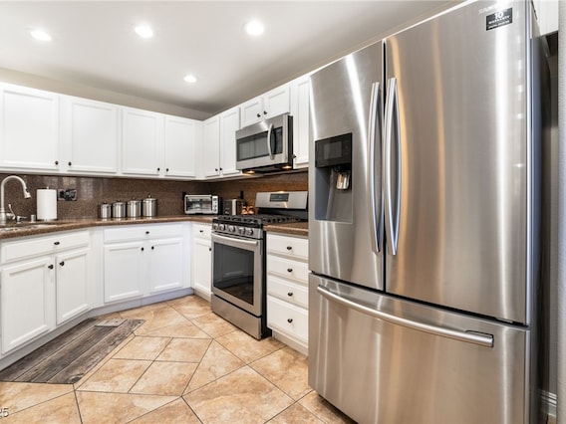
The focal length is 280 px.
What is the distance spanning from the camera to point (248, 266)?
2.36 meters

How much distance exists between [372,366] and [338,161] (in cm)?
98

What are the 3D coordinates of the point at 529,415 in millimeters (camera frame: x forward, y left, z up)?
(939, -800, -664)

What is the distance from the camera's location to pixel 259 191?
330cm

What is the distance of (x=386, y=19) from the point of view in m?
2.04

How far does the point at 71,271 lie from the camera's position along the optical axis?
231 centimetres

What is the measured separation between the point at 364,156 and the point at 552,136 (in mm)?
934

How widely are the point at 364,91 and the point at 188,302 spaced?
9.24ft

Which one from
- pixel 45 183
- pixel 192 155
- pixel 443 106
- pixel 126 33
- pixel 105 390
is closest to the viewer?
pixel 443 106

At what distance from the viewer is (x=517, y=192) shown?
3.02ft

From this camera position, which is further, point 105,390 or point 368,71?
point 105,390

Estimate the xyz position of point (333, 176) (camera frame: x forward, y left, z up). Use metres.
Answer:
(1.63, -0.29, 0.21)

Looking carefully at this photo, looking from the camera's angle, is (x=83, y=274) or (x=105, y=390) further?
(x=83, y=274)

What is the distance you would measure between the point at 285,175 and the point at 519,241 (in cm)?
226

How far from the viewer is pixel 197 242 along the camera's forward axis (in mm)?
3151

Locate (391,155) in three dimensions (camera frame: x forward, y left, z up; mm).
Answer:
(1162, -442, 232)

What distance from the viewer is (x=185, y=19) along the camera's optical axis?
6.48 feet

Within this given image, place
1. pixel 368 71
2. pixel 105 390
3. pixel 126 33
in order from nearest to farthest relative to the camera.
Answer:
pixel 368 71 → pixel 105 390 → pixel 126 33

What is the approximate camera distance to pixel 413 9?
6.34 ft

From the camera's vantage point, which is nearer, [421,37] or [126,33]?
[421,37]

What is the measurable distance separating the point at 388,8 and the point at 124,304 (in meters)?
3.49

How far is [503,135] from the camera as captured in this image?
941 millimetres

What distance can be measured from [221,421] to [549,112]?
7.22ft
